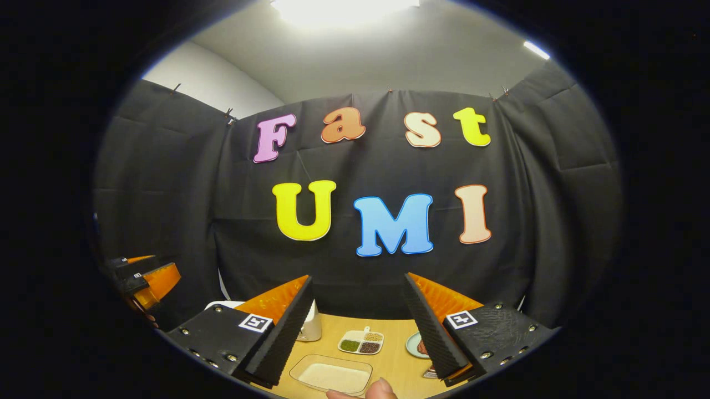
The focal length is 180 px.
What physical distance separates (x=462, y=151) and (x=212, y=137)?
1546 mm

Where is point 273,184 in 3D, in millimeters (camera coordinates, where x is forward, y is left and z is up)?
(873, 435, 113)

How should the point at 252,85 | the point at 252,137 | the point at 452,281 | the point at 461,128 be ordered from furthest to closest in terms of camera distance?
the point at 252,85 > the point at 252,137 > the point at 461,128 > the point at 452,281

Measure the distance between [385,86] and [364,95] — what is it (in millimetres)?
1843

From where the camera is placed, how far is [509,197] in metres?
0.674

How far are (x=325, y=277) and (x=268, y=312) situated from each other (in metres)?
0.813

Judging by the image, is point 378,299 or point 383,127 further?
point 383,127

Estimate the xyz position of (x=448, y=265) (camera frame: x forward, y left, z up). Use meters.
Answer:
(0.717, -0.432, -0.332)

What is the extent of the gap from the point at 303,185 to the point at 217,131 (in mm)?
851

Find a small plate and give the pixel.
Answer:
[413,344]

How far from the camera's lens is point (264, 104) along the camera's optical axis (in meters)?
2.105

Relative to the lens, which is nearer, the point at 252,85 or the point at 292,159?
the point at 292,159

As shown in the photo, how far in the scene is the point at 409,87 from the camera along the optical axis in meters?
2.116

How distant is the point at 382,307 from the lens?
0.753 m

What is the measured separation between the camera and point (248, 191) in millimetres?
884

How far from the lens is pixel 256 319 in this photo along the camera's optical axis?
0.063 m

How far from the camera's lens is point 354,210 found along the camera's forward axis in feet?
2.698

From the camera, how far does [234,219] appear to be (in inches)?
33.75
